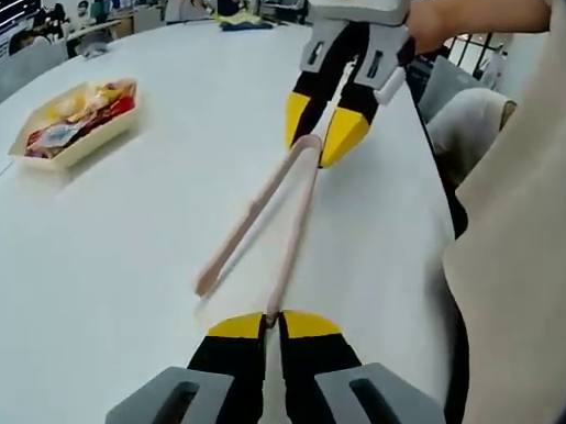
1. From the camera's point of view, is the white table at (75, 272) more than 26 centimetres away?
no
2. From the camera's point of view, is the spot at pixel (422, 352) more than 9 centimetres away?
yes
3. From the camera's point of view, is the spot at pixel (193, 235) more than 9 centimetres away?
yes
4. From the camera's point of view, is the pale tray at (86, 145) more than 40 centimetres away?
no
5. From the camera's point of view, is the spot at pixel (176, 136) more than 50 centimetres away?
no
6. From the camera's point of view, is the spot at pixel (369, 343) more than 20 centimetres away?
no
